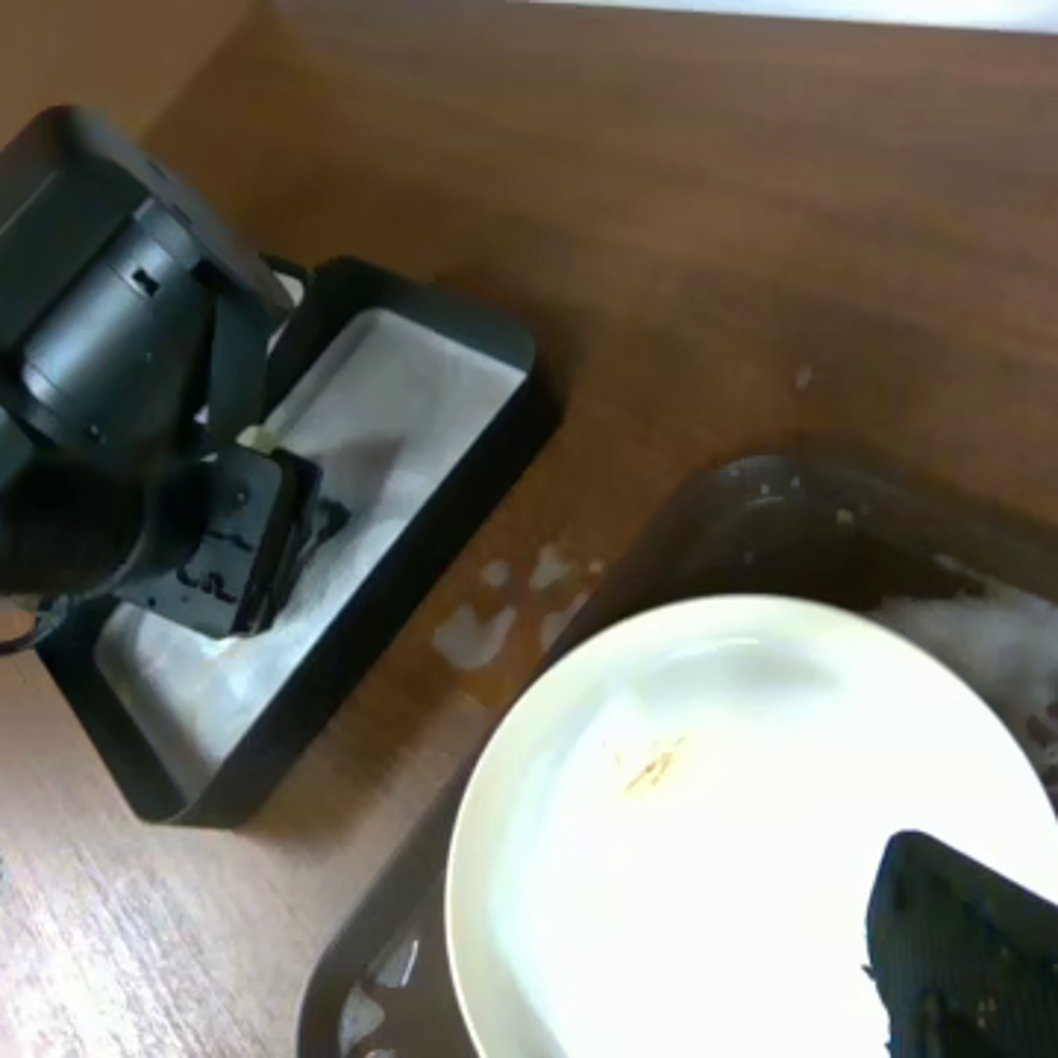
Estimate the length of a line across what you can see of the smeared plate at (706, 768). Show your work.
True size ≈ 18.2 cm
Opposite edges: (456, 829), (1055, 823)
Size in pixels = √((1055 − 456)² + (829 − 823)²) = 599 px
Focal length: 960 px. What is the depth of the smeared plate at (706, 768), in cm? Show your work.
Depth = focal length × true size / size in pixels = 960 × 18.2 / 599 = 29.2 cm
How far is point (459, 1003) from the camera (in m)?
0.332
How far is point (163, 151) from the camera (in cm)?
83.9
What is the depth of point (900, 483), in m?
0.339
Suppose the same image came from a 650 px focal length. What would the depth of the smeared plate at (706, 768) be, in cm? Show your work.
Depth = focal length × true size / size in pixels = 650 × 18.2 / 599 = 19.7 cm
